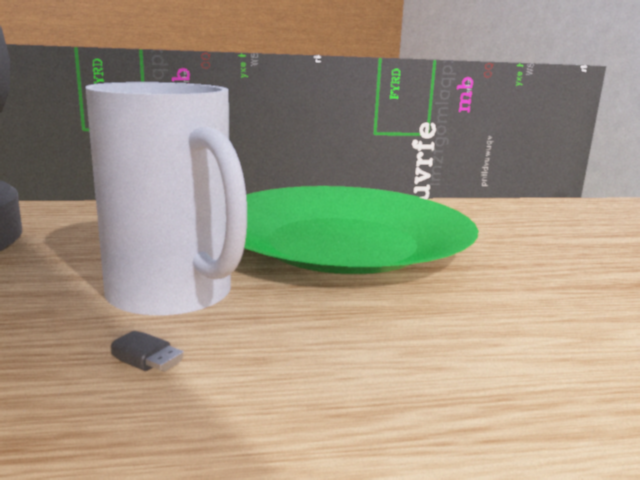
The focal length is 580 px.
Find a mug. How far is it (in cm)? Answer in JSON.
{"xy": [165, 195], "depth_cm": 28.3}
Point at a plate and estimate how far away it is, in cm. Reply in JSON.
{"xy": [353, 229], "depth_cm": 44.0}
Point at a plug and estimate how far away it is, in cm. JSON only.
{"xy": [145, 351], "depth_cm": 25.0}
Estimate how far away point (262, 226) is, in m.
0.428
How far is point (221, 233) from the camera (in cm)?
31.2
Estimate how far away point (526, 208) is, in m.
0.533
